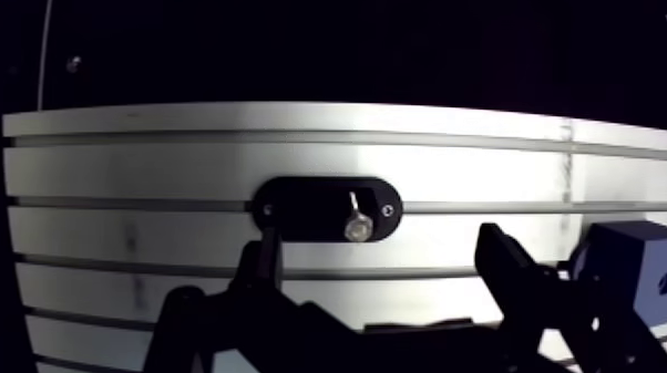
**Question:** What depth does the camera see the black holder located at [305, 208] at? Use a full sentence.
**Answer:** From where the picture was taken, the black holder located at [305, 208] is about 11 inches away.

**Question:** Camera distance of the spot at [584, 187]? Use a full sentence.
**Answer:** Looking through the camera, the spot at [584, 187] is about 12 inches away.

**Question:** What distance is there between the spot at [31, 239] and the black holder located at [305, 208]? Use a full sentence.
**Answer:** The black holder located at [305, 208] lies at a distance from the spot at [31, 239] of about 9 inches.

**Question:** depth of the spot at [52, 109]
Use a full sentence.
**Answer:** The spot at [52, 109] is at a depth of 11 inches.

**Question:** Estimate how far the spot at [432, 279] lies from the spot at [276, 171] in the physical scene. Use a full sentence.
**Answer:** The distance separating the spot at [276, 171] and the spot at [432, 279] is roughly 6 inches.

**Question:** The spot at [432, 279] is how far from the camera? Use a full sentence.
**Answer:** The distance from the camera to the spot at [432, 279] is 12 inches.

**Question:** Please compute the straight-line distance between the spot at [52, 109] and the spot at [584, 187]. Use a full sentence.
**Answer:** Going straight from the spot at [52, 109] to the spot at [584, 187] covers 17 inches.

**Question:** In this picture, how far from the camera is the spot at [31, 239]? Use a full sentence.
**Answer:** From the lens, the spot at [31, 239] is about 11 inches away.

